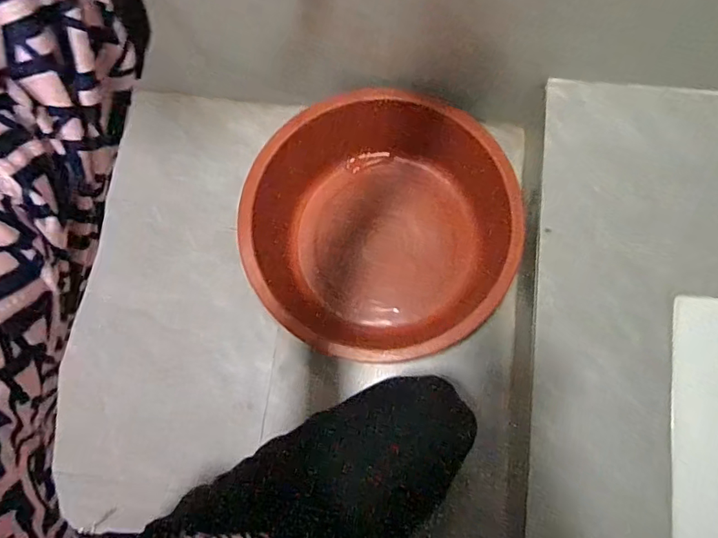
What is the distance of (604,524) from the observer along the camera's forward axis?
60.4 centimetres

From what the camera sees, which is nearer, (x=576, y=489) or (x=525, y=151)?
(x=576, y=489)

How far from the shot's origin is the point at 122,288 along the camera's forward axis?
2.768 ft

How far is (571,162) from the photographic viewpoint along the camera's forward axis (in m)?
0.67

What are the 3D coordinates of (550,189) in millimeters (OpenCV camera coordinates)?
(263, -108, 676)

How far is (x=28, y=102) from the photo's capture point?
183 mm

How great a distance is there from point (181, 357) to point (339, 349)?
0.29 meters

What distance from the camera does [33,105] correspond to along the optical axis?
7.31 inches

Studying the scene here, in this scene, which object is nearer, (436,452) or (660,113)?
(436,452)

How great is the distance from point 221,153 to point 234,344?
316 mm

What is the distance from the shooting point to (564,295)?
2.146 ft

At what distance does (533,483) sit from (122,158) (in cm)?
77.9

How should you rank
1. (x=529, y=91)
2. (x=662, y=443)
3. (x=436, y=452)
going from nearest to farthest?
(x=436, y=452) < (x=662, y=443) < (x=529, y=91)

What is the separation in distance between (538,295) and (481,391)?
0.20 metres

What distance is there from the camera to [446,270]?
0.80 meters

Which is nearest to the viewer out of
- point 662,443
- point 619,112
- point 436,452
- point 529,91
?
point 436,452

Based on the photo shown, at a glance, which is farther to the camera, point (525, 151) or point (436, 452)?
point (525, 151)

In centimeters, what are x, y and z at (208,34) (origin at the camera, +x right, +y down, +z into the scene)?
(-23.4, -37.0, 82.1)

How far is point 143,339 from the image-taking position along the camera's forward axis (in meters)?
0.83

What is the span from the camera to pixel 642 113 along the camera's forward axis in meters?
0.67

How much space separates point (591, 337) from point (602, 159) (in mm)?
243

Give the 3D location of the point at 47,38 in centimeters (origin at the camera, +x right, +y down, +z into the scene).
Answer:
(-10.7, -8.0, 18.5)

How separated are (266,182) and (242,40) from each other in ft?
0.85
